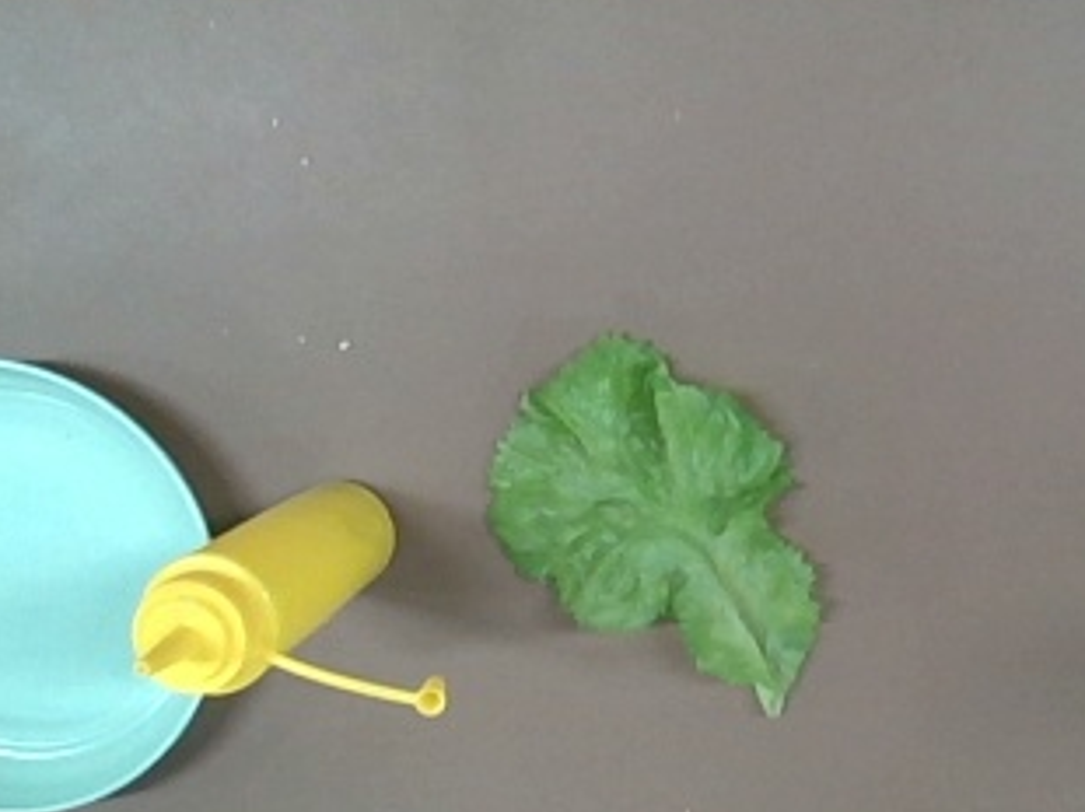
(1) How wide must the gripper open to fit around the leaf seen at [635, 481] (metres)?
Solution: around 0.139 metres
